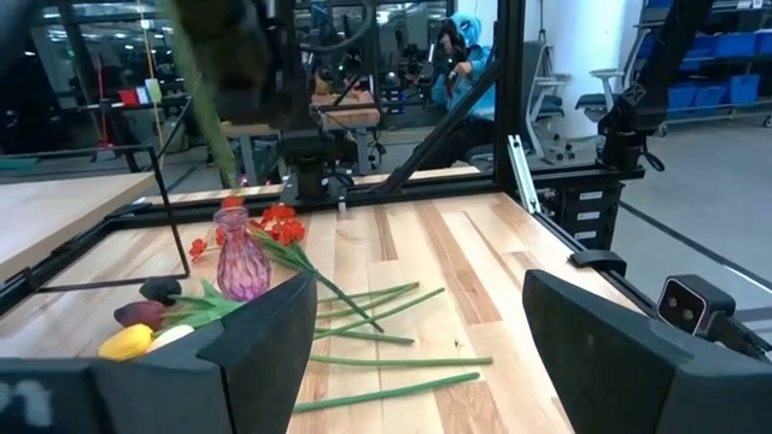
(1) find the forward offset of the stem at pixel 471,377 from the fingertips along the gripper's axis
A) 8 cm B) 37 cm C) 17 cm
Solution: C) 17 cm
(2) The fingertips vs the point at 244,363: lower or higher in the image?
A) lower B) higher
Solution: B) higher
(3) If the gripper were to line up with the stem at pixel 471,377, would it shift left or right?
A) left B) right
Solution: B) right
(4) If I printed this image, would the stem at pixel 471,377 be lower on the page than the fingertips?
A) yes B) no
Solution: A) yes
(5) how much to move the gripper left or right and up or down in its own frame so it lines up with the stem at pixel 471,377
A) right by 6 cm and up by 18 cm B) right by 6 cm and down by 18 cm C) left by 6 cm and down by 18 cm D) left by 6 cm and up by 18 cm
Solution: B) right by 6 cm and down by 18 cm
